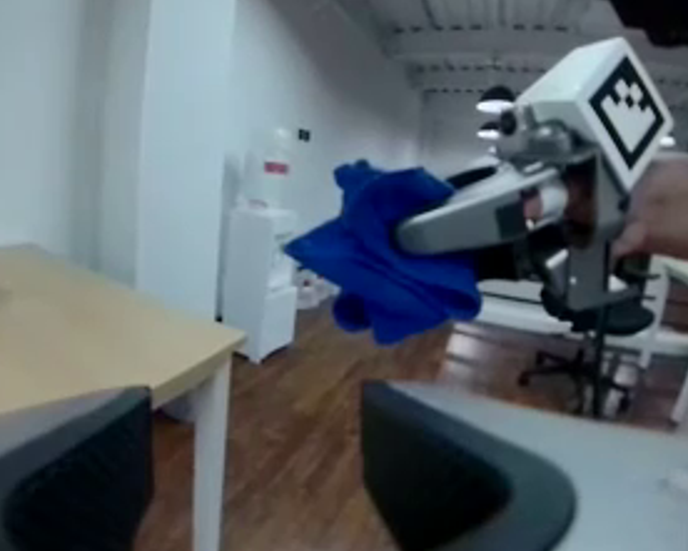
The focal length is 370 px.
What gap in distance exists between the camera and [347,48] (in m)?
3.20

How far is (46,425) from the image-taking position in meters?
0.07

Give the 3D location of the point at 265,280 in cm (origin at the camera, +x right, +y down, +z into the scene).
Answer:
(-40.7, 3.2, 197.0)

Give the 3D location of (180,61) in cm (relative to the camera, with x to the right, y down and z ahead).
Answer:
(-60.8, -84.0, 121.1)

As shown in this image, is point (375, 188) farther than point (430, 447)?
Yes

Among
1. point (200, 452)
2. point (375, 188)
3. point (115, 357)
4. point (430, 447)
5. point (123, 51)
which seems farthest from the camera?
point (123, 51)

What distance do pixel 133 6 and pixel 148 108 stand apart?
433mm

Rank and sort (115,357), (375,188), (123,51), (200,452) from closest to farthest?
(375,188)
(115,357)
(200,452)
(123,51)

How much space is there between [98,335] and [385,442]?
0.73 meters

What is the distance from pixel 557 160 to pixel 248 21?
7.656 feet

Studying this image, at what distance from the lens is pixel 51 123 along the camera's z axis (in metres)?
0.96

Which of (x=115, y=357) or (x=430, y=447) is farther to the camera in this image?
(x=115, y=357)

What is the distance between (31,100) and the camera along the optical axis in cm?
86.9

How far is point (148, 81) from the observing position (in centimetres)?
109.2

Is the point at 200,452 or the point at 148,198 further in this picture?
the point at 148,198

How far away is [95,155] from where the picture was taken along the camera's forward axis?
1165mm

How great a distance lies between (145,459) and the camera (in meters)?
0.10

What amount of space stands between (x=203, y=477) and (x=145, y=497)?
0.90 m

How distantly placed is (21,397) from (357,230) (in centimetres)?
56.1

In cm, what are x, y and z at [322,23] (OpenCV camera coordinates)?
(-7.5, -207.7, 272.4)

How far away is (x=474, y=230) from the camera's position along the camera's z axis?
20.1cm

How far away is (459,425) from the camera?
0.316 feet

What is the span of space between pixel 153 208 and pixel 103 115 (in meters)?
0.43
